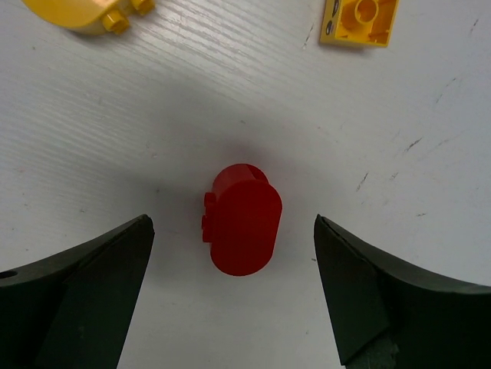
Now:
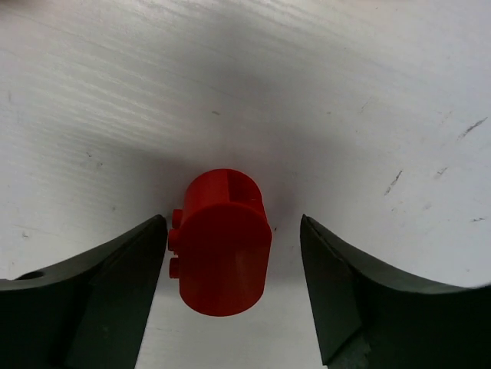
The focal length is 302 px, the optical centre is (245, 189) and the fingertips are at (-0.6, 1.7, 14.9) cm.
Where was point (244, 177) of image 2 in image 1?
[258, 170]
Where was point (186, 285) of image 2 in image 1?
[216, 248]
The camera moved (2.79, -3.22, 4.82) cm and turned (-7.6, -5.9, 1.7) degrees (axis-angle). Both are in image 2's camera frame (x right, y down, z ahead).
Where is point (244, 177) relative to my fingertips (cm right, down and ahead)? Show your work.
In image 1: (258, 170)
Lens distortion: small
Corrected for the turn = (258, 170) rotated by (7.6, 5.9, -1.7) degrees = (289, 128)
Shift in y = 128 - 177 = -49 px
Pixels from centre = 128 - 189 = -61 px
Depth = (focal length · move down - pixels from centre · move ahead) / shift = (302 · (-3.22) - (-61) · 4.82) / (-49) = (-972.44 - (-294.02)) / (-49) = -678.42 / (-49) = 13.8 cm
Right of the camera = (x - centre x) · depth / focal length = (244 - 245) · 13.8 / 302 = 0.0 cm
Down from the camera = (y - centre y) · depth / focal length = (177 - 189) · 13.8 / 302 = -0.5 cm
Offset = (right, down, depth) - fingertips = (0.0, -0.5, 13.8) - (-0.6, 1.7, 14.9) = (0.6, -2.2, -1.1) cm
Between the fingers? no
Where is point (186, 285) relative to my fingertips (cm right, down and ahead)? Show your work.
In image 1: (216, 248)
Lens distortion: small
Corrected for the turn = (216, 248) rotated by (7.6, 5.9, -1.7) degrees = (249, 207)
Shift in y = 207 - 285 = -78 px
Pixels from centre = 207 - 189 = 18 px
Depth = (focal length · move down - pixels from centre · move ahead) / shift = (302 · (-3.22) - 18 · 4.82) / (-78) = (-972.44 - 86.76) / (-78) = -1059.2 / (-78) = 13.6 cm
Right of the camera = (x - centre x) · depth / focal length = (186 - 245) · 13.6 / 302 = -2.7 cm
Down from the camera = (y - centre y) · depth / focal length = (285 - 189) · 13.6 / 302 = 4.3 cm
Offset = (right, down, depth) - fingertips = (-2.7, 4.3, 13.6) - (-0.6, 1.7, 14.9) = (-2.1, 2.6, -1.3) cm
Between the fingers? maybe
